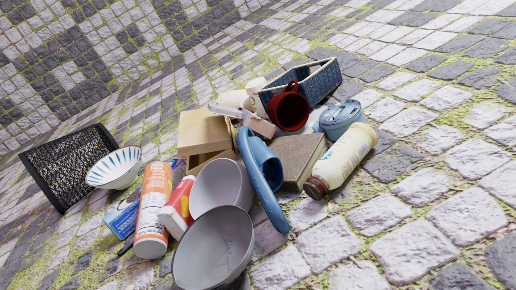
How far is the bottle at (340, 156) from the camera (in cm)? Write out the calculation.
Edges: (369, 126), (309, 196)
Actual span across the line of sight ≈ 16.0 cm
Span in pixels = √((369 - 309)² + (196 - 126)²) = 92 px
Focal length ≈ 370 px
Depth = focal length × actual span / span in pixels = 370 × 16.0 / 92 = 64.3 cm
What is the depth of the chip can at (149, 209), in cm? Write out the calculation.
Edges: (159, 161), (149, 259)
Actual span across the line of sight ≈ 20.4 cm
Span in pixels = √((159 - 149)² + (259 - 161)²) = 99 px
Depth = focal length × actual span / span in pixels = 370 × 20.4 / 99 = 76.2 cm
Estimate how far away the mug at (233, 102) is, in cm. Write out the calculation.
Edges: (218, 97), (251, 104)
Actual span across the line of sight ≈ 10.3 cm
Span in pixels = √((251 - 218)² + (104 - 97)²) = 34 px
Depth = focal length × actual span / span in pixels = 370 × 10.3 / 34 = 112.1 cm
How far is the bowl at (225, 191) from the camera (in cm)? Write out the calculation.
Edges: (190, 191), (255, 191)
Actual span across the line of sight ≈ 12.2 cm
Span in pixels = 255 - 190 = 65 px
Depth = focal length × actual span / span in pixels = 370 × 12.2 / 65 = 69.4 cm
